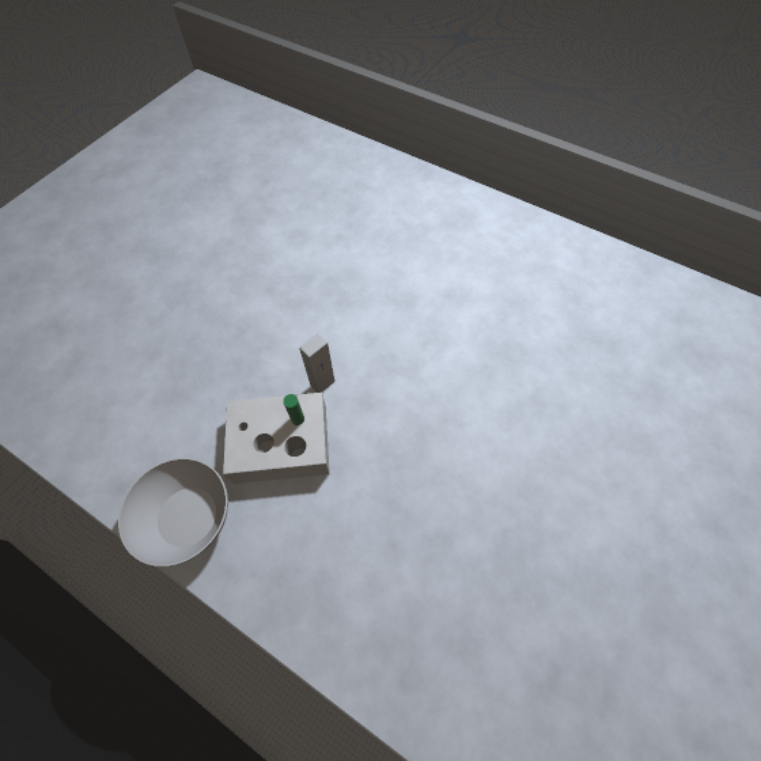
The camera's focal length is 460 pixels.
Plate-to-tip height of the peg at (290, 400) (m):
0.060 metres
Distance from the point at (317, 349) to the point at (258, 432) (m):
0.139 metres
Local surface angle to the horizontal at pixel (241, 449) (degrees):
0°
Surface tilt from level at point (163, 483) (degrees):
55°
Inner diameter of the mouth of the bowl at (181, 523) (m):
0.130 metres
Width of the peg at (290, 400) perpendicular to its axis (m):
0.019 metres
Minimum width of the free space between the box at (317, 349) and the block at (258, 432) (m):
0.020 metres
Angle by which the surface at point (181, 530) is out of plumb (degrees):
90°
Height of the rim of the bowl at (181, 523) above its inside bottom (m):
0.046 metres
